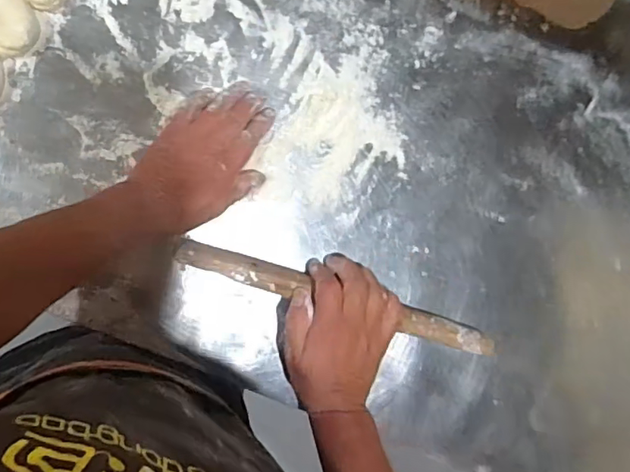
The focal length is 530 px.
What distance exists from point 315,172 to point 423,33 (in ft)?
0.587

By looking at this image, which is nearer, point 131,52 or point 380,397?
point 131,52

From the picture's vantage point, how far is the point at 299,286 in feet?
1.663

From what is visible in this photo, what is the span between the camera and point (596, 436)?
0.622m

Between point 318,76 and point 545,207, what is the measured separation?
0.880ft

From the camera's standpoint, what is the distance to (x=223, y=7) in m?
0.483

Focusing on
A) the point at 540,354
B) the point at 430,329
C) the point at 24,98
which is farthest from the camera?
the point at 540,354

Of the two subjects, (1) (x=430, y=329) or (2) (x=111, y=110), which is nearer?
(2) (x=111, y=110)

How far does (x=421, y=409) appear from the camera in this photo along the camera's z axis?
1.911 feet

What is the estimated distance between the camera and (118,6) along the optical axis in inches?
18.03

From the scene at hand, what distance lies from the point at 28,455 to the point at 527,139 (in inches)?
20.82

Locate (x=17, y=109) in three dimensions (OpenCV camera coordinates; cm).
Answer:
(-27.8, -11.8, 44.0)

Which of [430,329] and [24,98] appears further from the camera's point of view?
[430,329]

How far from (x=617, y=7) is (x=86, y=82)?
0.534 m

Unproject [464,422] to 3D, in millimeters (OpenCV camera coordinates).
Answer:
(139, 179, 598)

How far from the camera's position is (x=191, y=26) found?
18.84 inches

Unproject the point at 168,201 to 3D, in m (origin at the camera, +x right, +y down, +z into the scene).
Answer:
(-0.126, -0.030, 0.433)

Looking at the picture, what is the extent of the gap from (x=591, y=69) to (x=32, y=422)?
59.7 centimetres

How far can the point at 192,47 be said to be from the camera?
0.482 m

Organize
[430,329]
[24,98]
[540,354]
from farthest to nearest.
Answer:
[540,354]
[430,329]
[24,98]

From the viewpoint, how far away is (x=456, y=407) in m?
0.593

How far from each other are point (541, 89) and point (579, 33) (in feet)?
0.219

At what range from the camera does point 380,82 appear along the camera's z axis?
0.538 meters
